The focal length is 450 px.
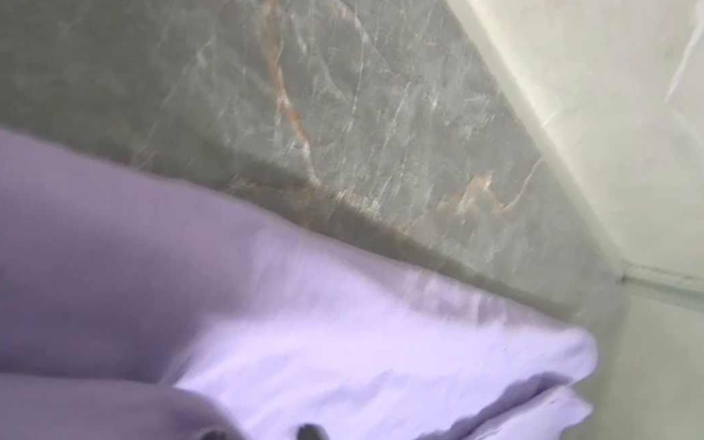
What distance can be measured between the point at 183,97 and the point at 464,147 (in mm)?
159

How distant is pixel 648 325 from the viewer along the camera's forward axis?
0.66 metres

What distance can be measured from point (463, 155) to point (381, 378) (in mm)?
107

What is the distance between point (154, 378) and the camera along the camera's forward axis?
0.11 meters

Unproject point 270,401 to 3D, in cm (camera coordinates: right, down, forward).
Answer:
(-2.8, 5.6, 15.1)

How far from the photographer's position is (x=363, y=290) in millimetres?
157

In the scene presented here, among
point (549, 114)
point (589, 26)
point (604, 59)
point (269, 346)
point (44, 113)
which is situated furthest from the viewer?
point (549, 114)

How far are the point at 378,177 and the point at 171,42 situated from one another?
0.326 feet

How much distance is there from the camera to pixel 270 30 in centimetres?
12.9

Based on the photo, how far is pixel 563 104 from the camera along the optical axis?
1.078 ft

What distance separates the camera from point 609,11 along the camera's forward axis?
0.24 m

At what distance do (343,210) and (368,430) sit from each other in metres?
0.10

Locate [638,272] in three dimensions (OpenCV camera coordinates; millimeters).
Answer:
(344, 59, 649)

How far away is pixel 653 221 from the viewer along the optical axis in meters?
0.48

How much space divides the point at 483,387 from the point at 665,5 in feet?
0.67

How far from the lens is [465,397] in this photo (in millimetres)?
279

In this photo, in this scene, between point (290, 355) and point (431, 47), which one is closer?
point (290, 355)

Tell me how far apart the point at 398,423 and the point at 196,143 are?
16.4 cm

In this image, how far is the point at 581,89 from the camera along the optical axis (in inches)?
12.05

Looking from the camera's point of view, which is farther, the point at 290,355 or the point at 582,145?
the point at 582,145

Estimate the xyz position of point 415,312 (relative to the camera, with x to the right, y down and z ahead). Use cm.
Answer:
(2.3, 3.3, 18.5)

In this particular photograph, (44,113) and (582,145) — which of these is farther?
(582,145)

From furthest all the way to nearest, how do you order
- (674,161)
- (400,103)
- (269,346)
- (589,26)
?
(674,161) → (589,26) → (400,103) → (269,346)
